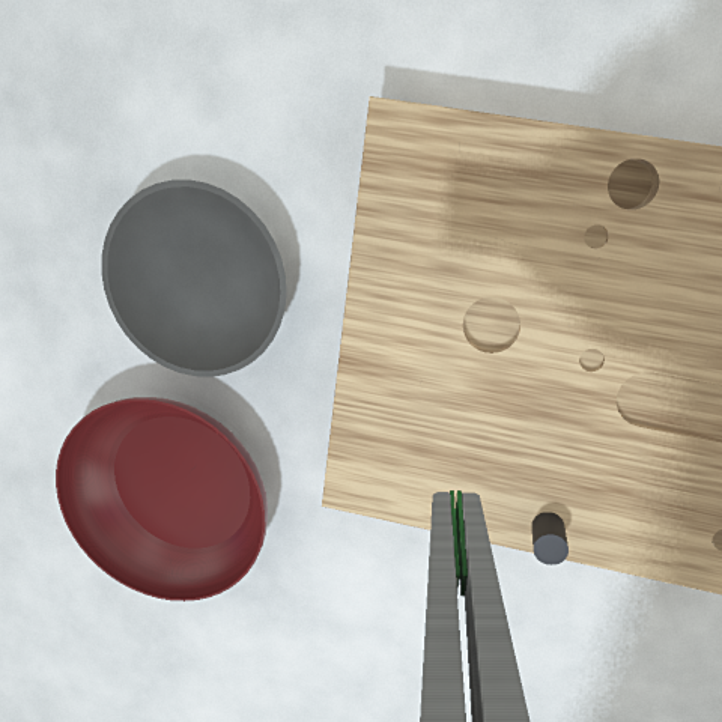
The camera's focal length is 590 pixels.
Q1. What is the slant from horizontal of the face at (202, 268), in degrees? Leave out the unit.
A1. 0

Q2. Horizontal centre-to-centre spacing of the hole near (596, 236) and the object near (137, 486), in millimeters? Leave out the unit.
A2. 247

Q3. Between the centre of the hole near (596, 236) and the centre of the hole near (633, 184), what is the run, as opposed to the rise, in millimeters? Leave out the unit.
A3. 23

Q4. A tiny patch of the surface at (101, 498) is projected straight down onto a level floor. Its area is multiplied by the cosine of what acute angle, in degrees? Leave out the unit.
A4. 41

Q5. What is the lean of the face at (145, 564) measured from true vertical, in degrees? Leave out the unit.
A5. 39

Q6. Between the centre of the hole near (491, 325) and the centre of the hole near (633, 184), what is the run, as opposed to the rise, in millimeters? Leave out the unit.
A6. 76

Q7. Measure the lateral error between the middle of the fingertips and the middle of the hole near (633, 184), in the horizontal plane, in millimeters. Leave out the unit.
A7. 91

